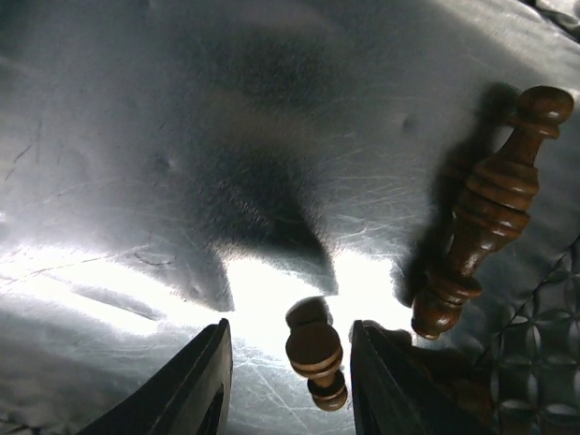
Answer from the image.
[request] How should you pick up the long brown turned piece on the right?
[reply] Grip it gently across its narrow width near the middle, since its rounded shape could roll or slip.
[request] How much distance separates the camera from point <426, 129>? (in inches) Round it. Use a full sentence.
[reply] Along the camera's viewing axis, point <426, 129> is 4 inches out.
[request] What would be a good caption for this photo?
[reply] Brown turned-wood pieces rest on a scratched silver surface beneath a robot gripper.
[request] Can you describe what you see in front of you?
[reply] I see a shiny, scratched silver surface with brown turned-wood pieces lying on it, including a long one on the right and a shorter one near my gripper. Another brown shape is partly hidden behind my right finger. The silver surface has a bumpy, embossed pattern towards the right edge.
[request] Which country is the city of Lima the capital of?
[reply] Lima is the capital of Peru.
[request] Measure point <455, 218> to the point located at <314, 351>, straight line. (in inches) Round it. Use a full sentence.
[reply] The point located at <314, 351> lies at a distance from point <455, 218> of about 2 inches.
